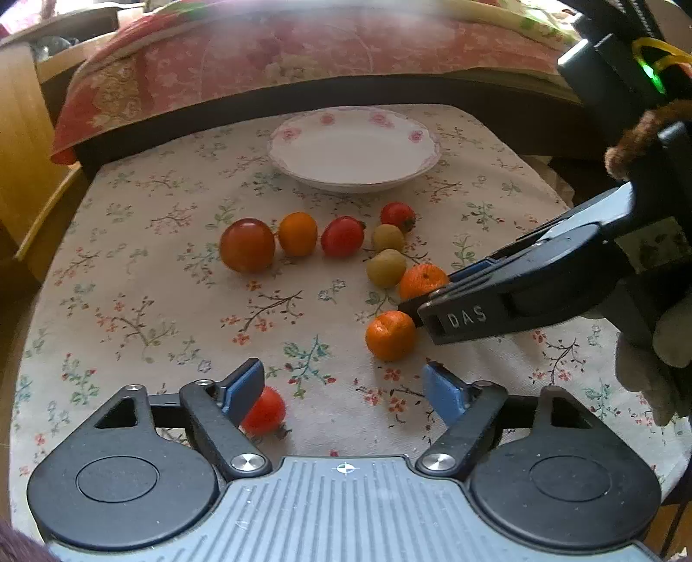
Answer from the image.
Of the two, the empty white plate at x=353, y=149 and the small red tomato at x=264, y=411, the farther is the empty white plate.
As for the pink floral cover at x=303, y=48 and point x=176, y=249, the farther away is the pink floral cover at x=303, y=48.
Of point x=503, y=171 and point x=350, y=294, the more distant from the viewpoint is point x=503, y=171.
